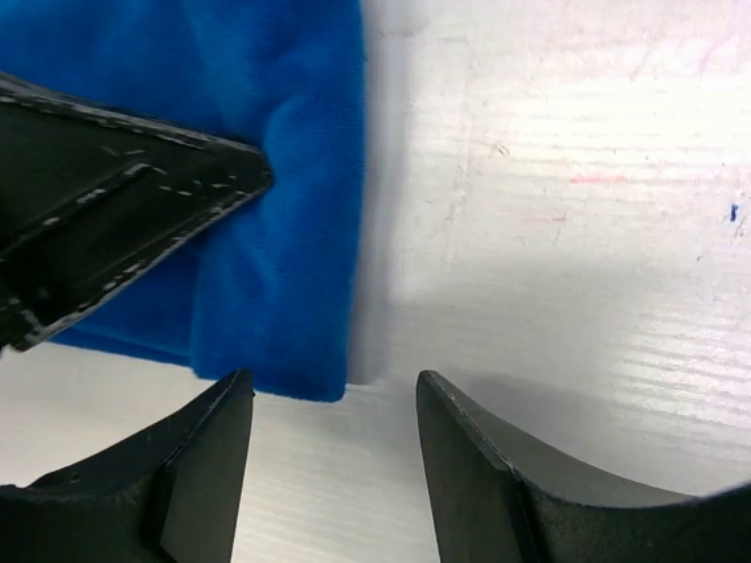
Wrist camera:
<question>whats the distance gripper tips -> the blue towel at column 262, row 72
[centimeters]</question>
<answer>9.5 centimeters</answer>
